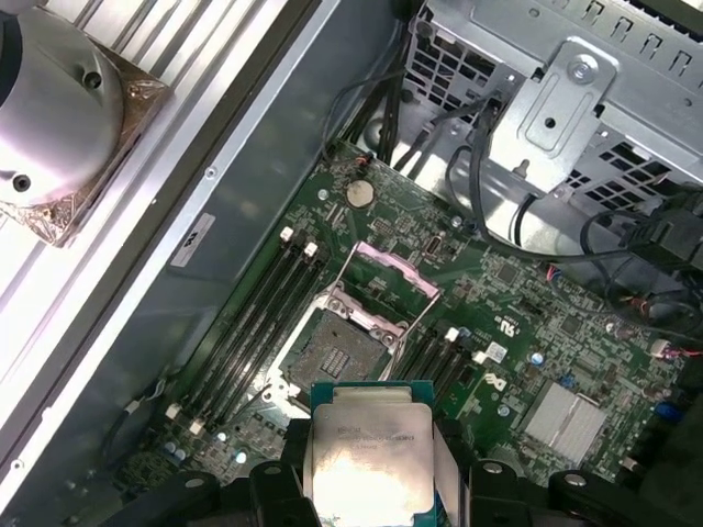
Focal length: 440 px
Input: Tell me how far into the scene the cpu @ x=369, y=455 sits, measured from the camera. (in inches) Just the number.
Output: 5.9
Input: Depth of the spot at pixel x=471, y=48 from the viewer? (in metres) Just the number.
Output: 0.253
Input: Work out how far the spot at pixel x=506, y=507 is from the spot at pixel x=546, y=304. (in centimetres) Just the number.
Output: 25.0
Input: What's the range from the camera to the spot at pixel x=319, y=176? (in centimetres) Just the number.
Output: 32.6
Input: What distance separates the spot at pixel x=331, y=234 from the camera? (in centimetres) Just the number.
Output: 32.3
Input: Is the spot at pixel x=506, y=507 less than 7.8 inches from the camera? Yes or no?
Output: Yes
